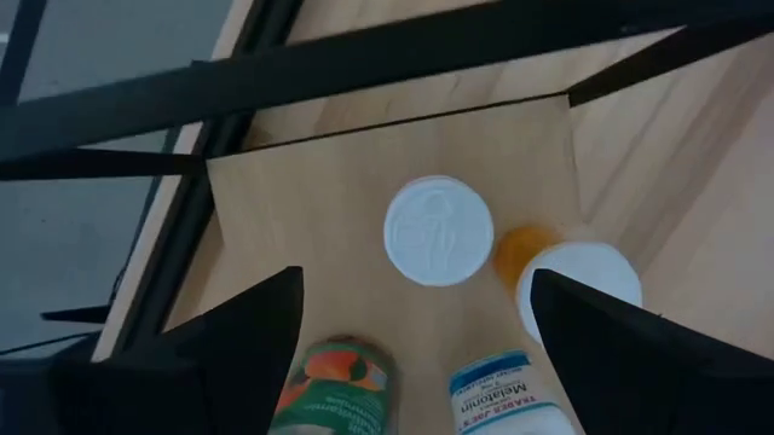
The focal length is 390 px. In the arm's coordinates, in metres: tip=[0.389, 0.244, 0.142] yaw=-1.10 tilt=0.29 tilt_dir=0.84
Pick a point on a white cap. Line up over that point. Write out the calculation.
White cap: pixel (438, 230)
Spot straight below the gripper: (427, 268)
Offset right in the picture ≈ 0.004 m
Offset up in the picture ≈ 0.014 m
Picture right, in the arm's axes = (cos(yaw), sin(yaw)) = (cos(-1.10), sin(-1.10)) = (0.454, -0.891)
Picture up, in the arm's axes = (-sin(yaw), cos(yaw)) = (0.891, 0.454)
Move = offset right × picture right + offset up × picture up = 0.004 × (0.454, -0.891) + 0.014 × (0.891, 0.454) = (0.014, 0.003) m
Target = tip + move = (0.389, 0.244) + (0.014, 0.003) = (0.403, 0.247) m
Length of the move = √(0.014² + 0.003²) = 0.014 m
Lined up before the move (within 0.02 m)? 0.014 < 0.02, so yes
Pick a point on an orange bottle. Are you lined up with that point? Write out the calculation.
Orange bottle: pixel (521, 251)
Spot straight below the gripper: (427, 268)
Offset right in the picture ≈ 0.042 m
Offset up in the picture ≈ 0.000 m
Picture right, in the arm's axes = (cos(yaw), sin(yaw)) = (cos(-1.10), sin(-1.10)) = (0.454, -0.891)
Picture up, in the arm's axes = (-sin(yaw), cos(yaw)) = (0.891, 0.454)
Move = offset right × picture right + offset up × picture up = 0.042 × (0.454, -0.891) + 0.000 × (0.891, 0.454) = (0.019, -0.037) m
Target = tip + move = (0.389, 0.244) + (0.019, -0.037) = (0.408, 0.207) m
Length of the move = √(0.019² + (-0.037)²) = 0.042 m
Lined up (within 0.02 m)? 0.042 ≥ 0.02, so no
